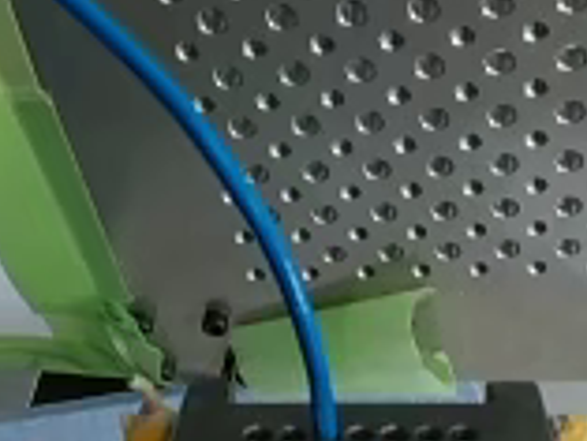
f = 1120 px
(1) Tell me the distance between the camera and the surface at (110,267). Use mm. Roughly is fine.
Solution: 412
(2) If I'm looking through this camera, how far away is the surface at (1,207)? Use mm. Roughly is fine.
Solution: 394
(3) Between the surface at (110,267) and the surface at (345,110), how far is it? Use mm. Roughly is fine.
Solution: 119
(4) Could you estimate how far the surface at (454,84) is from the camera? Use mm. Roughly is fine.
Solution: 331
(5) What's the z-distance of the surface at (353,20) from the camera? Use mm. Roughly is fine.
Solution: 321
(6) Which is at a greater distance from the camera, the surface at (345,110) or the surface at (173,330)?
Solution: surface at (173,330)
